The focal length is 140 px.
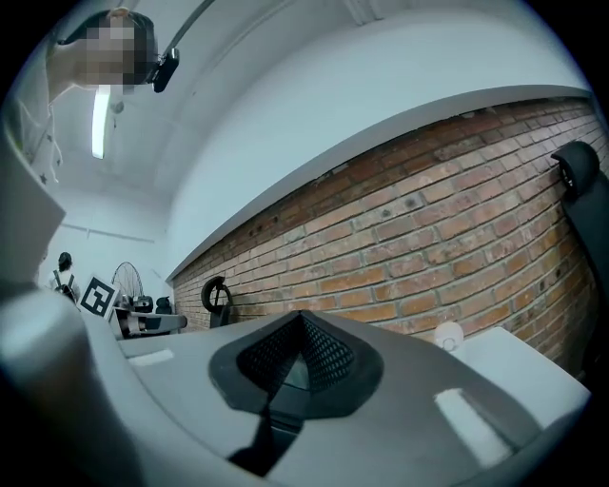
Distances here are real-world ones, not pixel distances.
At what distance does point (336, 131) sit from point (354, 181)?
18.2 centimetres

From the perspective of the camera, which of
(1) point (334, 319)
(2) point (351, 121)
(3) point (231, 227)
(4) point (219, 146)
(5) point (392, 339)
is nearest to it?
(5) point (392, 339)

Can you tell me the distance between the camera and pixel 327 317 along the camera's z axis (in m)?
0.095

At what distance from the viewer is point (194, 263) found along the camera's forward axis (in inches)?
49.06

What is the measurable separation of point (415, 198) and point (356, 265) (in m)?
0.285

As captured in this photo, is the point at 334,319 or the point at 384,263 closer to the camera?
the point at 334,319

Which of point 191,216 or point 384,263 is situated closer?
point 384,263

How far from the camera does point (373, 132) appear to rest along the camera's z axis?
354 millimetres

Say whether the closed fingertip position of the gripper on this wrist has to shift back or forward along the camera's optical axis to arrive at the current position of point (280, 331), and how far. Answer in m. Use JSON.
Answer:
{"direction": "back", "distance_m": 0.024}

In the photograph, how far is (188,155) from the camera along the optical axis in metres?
1.394

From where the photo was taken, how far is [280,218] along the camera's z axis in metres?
0.658

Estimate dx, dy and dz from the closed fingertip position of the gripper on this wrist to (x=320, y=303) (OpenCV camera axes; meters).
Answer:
(0.066, 0.173, 0.385)

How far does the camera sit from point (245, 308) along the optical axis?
0.708 m

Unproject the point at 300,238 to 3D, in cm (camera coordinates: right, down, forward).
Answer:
(-1.5, -1.3, 58.1)

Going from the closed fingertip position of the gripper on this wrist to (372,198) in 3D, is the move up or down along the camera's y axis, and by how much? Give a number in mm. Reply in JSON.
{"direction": "up", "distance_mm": 197}

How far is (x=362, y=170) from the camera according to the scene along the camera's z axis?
0.473 meters

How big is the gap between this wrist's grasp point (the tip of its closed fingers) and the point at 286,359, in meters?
0.039

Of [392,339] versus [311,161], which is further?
[311,161]

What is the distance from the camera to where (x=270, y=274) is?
2.101 ft

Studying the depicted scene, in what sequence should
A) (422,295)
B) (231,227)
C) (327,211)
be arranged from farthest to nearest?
(231,227), (327,211), (422,295)

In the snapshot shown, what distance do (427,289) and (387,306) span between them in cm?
12.6

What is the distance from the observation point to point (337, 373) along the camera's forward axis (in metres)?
0.063

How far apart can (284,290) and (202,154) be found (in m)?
1.644

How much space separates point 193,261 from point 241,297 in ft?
3.154

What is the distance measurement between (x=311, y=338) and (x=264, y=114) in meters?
1.037

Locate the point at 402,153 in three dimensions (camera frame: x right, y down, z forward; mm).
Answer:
(341, -306, 397)

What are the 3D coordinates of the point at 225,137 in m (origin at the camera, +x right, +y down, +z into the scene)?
(-0.654, -0.863, 0.948)
